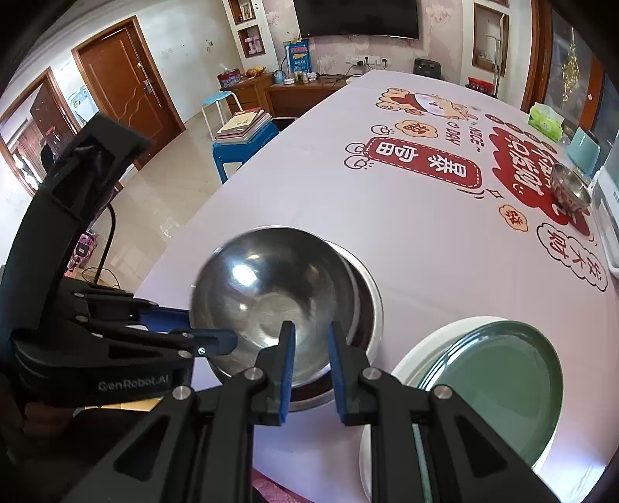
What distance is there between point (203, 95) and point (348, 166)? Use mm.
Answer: 3672 mm
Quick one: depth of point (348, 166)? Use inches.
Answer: 13.7 in
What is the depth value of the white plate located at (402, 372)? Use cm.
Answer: 17.2 cm
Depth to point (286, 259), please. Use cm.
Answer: 18.4 cm
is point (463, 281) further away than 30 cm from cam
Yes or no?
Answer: no
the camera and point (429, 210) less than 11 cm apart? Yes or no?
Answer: no
